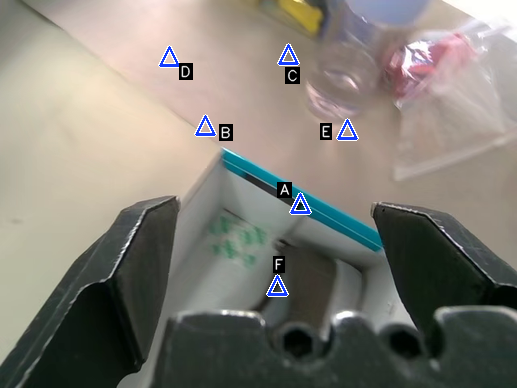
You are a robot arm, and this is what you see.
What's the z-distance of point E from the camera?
32.2 centimeters
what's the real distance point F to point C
26.6 centimeters
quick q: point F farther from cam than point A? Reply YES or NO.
YES
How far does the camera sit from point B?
30.9 centimeters
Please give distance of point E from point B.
14.1 centimeters
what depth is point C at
36.9 centimeters
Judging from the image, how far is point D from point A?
24.4 centimeters
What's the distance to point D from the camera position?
34.5 centimeters
